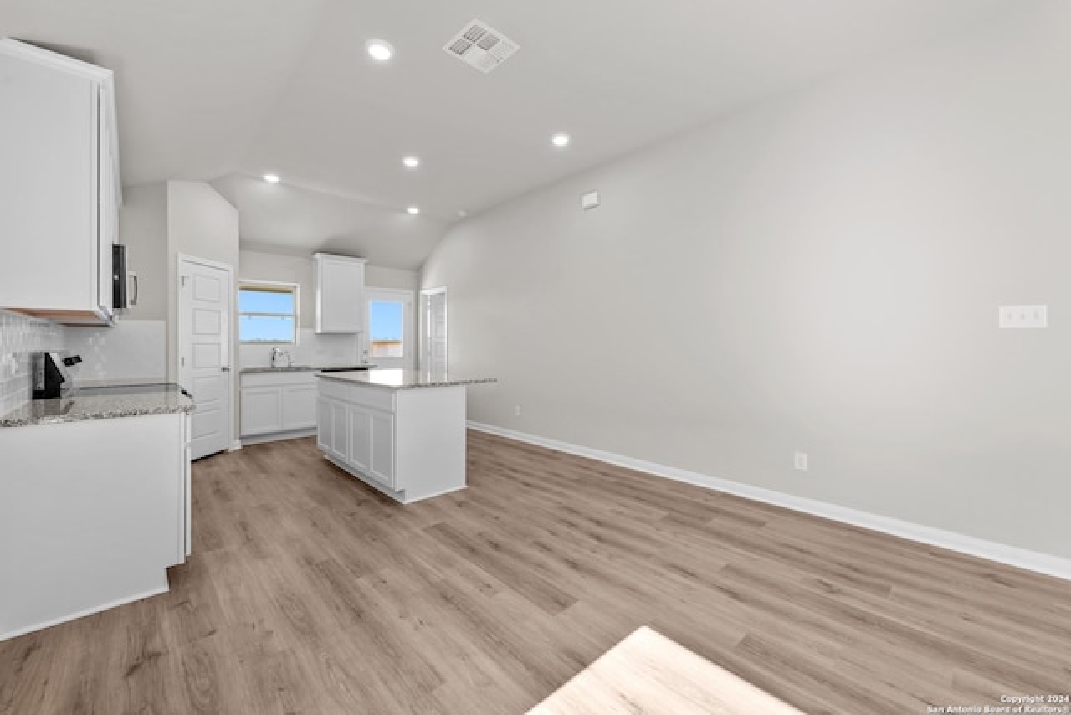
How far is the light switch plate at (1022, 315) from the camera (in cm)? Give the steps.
Edges: (998, 317), (1048, 316)
Actual size: about 27.8 cm
Apparent size = sqrt((1048 - 998)^2 + (317 - 316)^2) = 50 px
Focal length: about 440 px
Distance = focal length * actual size / apparent size = 440 * 27.8 / 50 = 244.6 cm
